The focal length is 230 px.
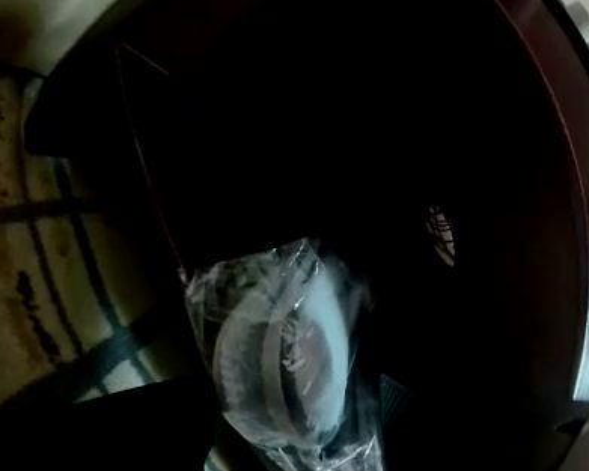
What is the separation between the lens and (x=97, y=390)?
112 mm

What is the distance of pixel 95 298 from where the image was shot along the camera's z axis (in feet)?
0.476

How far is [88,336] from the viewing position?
0.126 metres

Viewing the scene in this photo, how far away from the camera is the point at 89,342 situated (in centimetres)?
12.5

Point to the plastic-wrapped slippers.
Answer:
(285, 369)

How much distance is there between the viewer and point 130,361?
5.82 inches

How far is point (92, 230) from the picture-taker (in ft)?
0.538

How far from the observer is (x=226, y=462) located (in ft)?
0.554

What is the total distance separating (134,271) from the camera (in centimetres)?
19.2
